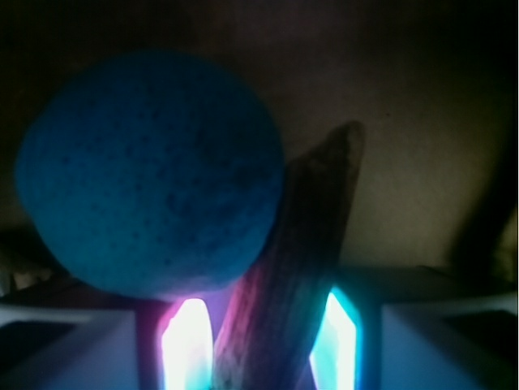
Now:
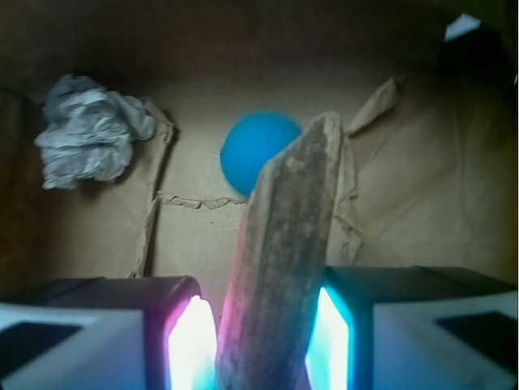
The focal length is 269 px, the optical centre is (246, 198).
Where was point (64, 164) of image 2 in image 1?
out of view
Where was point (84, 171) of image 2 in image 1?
out of view
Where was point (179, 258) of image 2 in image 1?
out of view
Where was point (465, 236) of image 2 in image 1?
out of view
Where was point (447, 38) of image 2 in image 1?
out of view
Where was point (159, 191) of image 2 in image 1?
out of view
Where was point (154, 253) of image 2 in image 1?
out of view
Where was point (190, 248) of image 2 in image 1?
out of view
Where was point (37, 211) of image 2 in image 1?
out of view
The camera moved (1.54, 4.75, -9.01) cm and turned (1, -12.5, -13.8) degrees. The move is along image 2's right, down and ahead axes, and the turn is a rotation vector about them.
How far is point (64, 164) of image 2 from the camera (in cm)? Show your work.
Match in image 1: out of view, so can't triangulate
Depth by eye: about 12.9 cm
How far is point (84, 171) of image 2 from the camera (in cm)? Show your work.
Match in image 1: out of view, so can't triangulate
Depth by eye: about 13.1 cm
